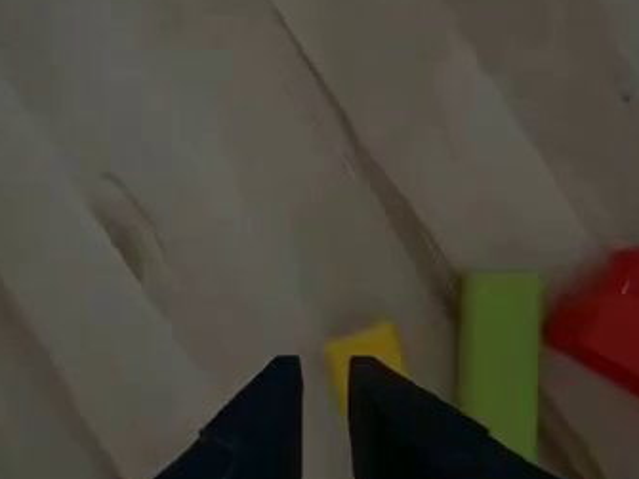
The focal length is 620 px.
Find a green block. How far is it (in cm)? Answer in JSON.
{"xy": [502, 296], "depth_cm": 19.6}
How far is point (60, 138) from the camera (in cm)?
21.9
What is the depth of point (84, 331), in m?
0.222
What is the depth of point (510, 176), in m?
0.208
